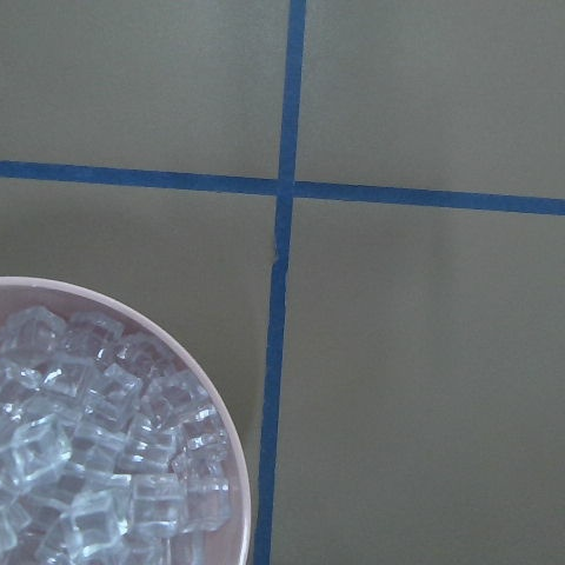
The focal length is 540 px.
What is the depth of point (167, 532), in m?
0.269
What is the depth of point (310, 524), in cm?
33.0
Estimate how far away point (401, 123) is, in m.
0.334
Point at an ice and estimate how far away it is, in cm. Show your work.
Location: (158, 494)
Edge pixels: (156, 475), (159, 537)
Apparent size = √((159 − 156)² + (537 − 475)²) = 62 px
Actual size ≈ 3.0 cm
Depth = focal length × actual size / apparent size = 540 × 3.0 / 62 = 26.1 cm
